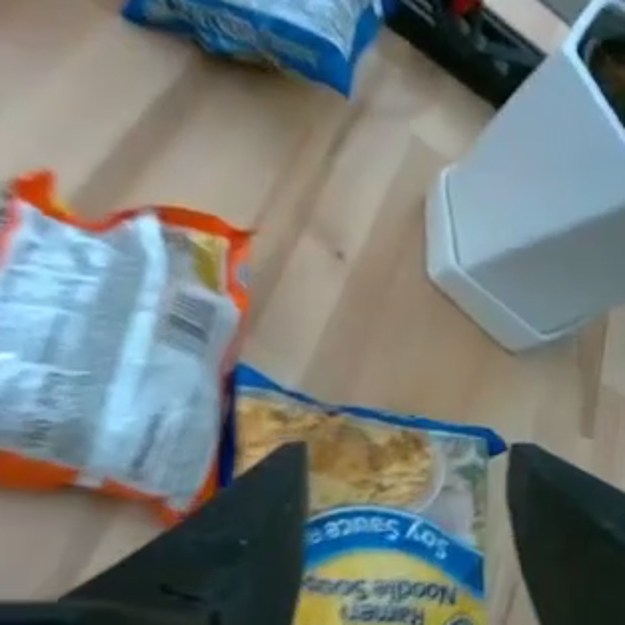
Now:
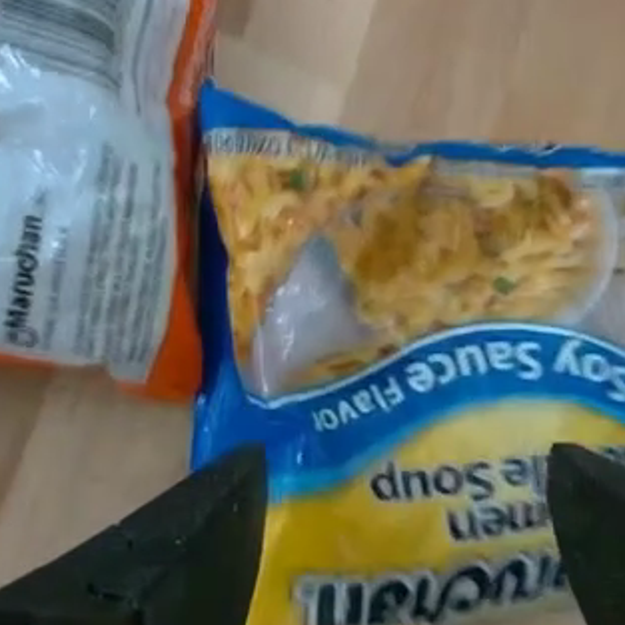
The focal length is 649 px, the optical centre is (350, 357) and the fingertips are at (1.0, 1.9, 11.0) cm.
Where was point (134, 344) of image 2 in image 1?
[187, 487]
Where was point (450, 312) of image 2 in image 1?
[351, 497]
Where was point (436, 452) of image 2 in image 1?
[338, 571]
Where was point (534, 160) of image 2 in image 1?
[403, 422]
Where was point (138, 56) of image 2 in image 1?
[213, 347]
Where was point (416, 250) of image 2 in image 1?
[336, 461]
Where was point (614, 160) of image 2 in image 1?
[447, 428]
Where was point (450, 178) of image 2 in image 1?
[356, 426]
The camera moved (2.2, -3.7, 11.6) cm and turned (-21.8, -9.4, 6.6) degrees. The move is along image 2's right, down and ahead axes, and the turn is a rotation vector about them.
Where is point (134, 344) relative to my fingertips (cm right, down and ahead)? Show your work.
Same point in image 1: (187, 487)
Lens distortion: small
Without the rotation = (187, 487) rotated by (21.8, 9.4, -6.6) degrees = (300, 248)
Shift in x = 300 - 134 = 166 px
Pixels from centre = 300 - 350 = -50 px
Depth = (focal length · move right - pixels from centre · move ahead) / shift = (649 · 2.2 - (-50) · 11.6) / 166 = (1427.8 - (-580)) / 166 = 2007.8 / 166 = 12.1 cm
Right of the camera = (x - centre x) · depth / focal length = (134 - 350) · 12.1 / 649 = -4.0 cm
Down from the camera = (y - centre y) · depth / focal length = (344 - 357) · 12.1 / 649 = -0.2 cm
Offset = (right, down, depth) - fingertips = (-4.0, -0.2, 12.1) - (1.0, 1.9, 11.0) = (-5.0, -2.1, 1.1) cm
Between the fingers? no
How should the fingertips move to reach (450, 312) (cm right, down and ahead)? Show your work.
Same point in image 1: (351, 497)
Lens distortion: small
Without the rotation = (351, 497) rotated by (21.8, 9.4, -6.6) degrees = (461, 240)
Shift in y = 240 - 312 = -72 px
Pixels from centre = 240 - 357 = -117 px
Depth = (focal length · move down - pixels from centre · move ahead) / shift = (649 · (-3.7) - (-117) · 11.6) / (-72) = (-2401.3 - (-1357.2)) / (-72) = -1044.1 / (-72) = 14.5 cm
Right of the camera = (x - centre x) · depth / focal length = (450 - 350) · 14.5 / 649 = 2.2 cm
Down from the camera = (y - centre y) · depth / focal length = (312 - 357) · 14.5 / 649 = -1.0 cm
Offset = (right, down, depth) - fingertips = (2.2, -1.0, 14.5) - (1.0, 1.9, 11.0) = (1.2, -2.9, 3.5) cm
Between the fingers? no
